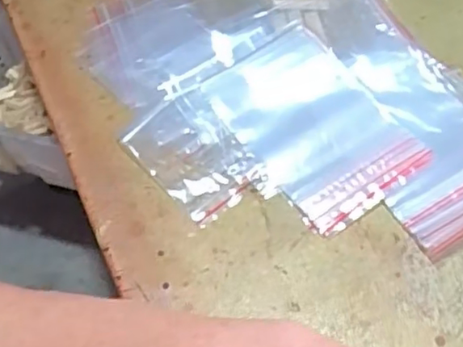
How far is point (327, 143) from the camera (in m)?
0.36
